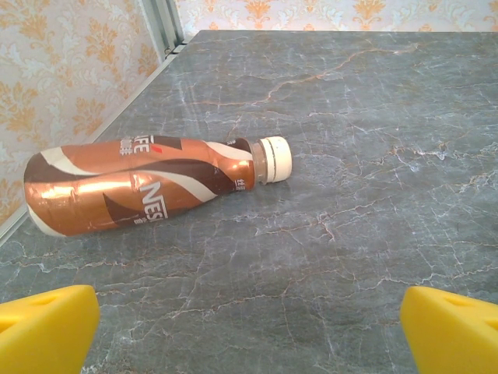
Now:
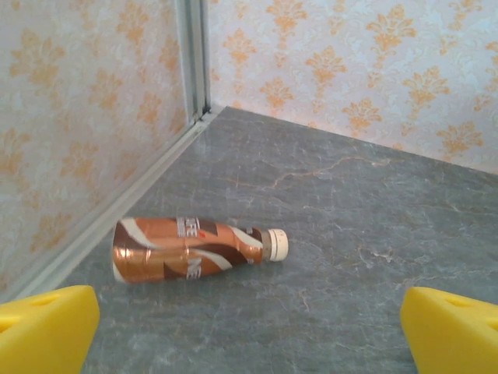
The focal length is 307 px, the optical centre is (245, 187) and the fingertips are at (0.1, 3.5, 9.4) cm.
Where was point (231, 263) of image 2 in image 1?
[211, 189]
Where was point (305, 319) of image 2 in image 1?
[331, 251]
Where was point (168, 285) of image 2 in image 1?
[132, 237]
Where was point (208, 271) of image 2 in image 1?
[176, 202]
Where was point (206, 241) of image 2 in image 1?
[164, 157]
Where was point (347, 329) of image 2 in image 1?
[397, 257]
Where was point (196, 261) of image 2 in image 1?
[153, 187]
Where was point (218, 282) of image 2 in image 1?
[201, 224]
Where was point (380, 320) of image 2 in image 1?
[446, 236]
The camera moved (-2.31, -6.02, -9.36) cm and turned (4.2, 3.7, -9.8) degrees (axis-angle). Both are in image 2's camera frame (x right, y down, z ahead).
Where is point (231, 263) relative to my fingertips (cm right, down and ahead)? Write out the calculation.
In image 1: (211, 189)
Lens distortion: small
Without the rotation = (211, 189) rotated by (-4.2, -3.7, 9.8) degrees = (189, 204)
Shift in y = 204 - 263 = -59 px
Pixels from centre = 204 - 187 = 17 px
Depth = (focal length × move down - pixels from centre × move ahead) / shift = (307 × (-6.02) - 17 × (-9.36)) / (-59) = (-1848.14 - (-159.12)) / (-59) = -1689.02 / (-59) = 28.6 cm
Right of the camera = (x - centre x) × depth / focal length = (231 - 245) × 28.6 / 307 = -1.3 cm
Down from the camera = (y - centre y) × depth / focal length = (263 - 187) × 28.6 / 307 = 7.1 cm
Offset = (right, down, depth) - fingertips = (-1.3, 7.1, 28.6) - (0.1, 3.5, 9.4) = (-1.4, 3.6, 19.2) cm
Would closing now pinch that exact spot? no
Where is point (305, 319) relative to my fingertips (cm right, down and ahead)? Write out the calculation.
In image 1: (331, 251)
Lens distortion: small
Without the rotation = (331, 251) rotated by (-4.2, -3.7, 9.8) degrees = (297, 286)
Shift in y = 286 - 319 = -33 px
Pixels from centre = 286 - 187 = 99 px
Depth = (focal length × move down - pixels from centre × move ahead) / shift = (307 × (-6.02) - 99 × (-9.36)) / (-33) = (-1848.14 - (-926.64)) / (-33) = -921.5 / (-33) = 27.9 cm
Right of the camera = (x - centre x) × depth / focal length = (305 - 245) × 27.9 / 307 = 5.5 cm
Down from the camera = (y - centre y) × depth / focal length = (319 - 187) × 27.9 / 307 = 12.0 cm
Offset = (right, down, depth) - fingertips = (5.5, 12.0, 27.9) - (0.1, 3.5, 9.4) = (5.4, 8.5, 18.5) cm
Would closing now pinch that exact spot? no
